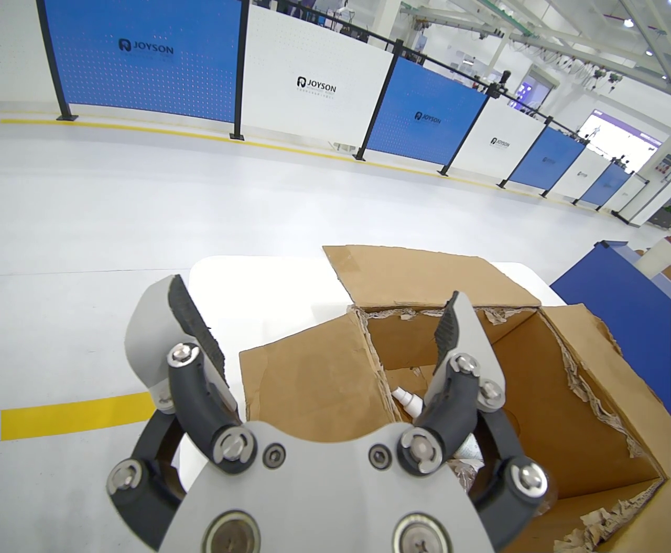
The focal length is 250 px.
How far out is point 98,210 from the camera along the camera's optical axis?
131.9cm

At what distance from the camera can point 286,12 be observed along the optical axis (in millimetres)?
2026

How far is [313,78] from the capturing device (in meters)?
2.358

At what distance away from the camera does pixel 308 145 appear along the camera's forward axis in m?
2.894

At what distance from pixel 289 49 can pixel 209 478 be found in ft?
9.813

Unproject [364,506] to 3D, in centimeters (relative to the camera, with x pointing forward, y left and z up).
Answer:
(6.3, -1.0, -5.9)

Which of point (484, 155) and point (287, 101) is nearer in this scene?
point (287, 101)

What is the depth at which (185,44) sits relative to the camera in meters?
1.872

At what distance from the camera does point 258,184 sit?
6.516 ft

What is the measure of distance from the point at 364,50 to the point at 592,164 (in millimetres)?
5571

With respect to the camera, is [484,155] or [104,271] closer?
[104,271]

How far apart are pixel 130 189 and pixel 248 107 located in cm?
147.6

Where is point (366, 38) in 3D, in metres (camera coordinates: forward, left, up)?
(2.396, -0.406, 2.472)

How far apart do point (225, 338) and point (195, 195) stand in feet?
5.379

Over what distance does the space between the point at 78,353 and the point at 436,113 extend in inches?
155.96

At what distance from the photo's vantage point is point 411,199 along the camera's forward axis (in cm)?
268.7

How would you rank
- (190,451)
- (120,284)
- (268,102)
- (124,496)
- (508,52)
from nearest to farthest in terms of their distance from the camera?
(124,496)
(190,451)
(120,284)
(268,102)
(508,52)

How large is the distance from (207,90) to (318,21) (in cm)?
122.9

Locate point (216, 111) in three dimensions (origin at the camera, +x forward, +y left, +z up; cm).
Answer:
(228.5, 102.7, 161.6)

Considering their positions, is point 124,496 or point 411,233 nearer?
point 124,496

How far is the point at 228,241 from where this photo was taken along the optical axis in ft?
4.741

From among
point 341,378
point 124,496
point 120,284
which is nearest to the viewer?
point 124,496

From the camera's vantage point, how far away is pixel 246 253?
142.3cm
